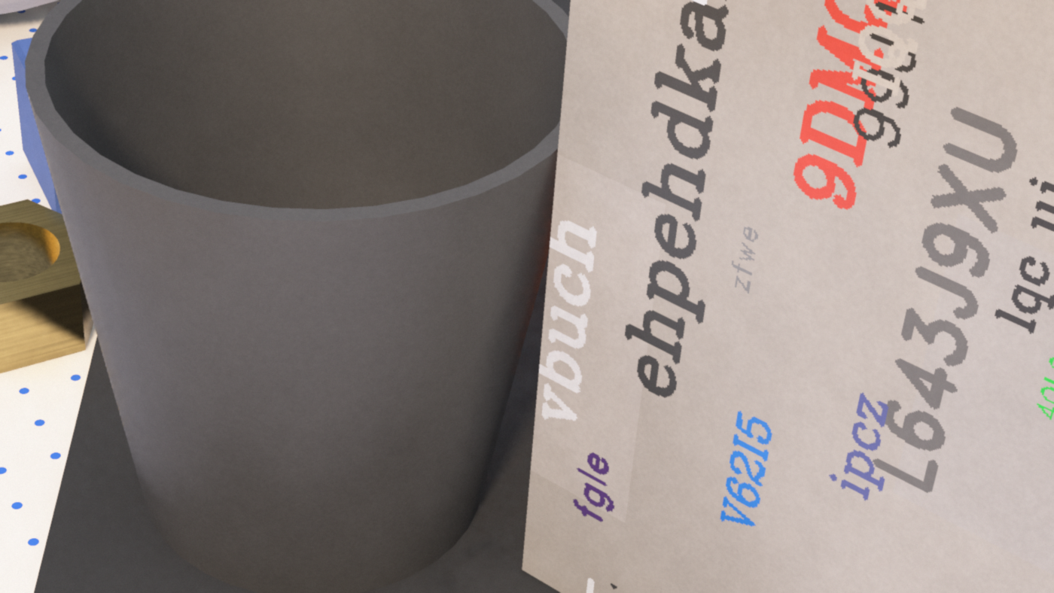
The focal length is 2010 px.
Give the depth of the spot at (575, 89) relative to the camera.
29.8 cm
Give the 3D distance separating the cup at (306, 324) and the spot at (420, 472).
4.6 cm
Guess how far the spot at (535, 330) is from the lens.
41.7 cm
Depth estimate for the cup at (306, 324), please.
30.3 cm
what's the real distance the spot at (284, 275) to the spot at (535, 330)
12.8 cm
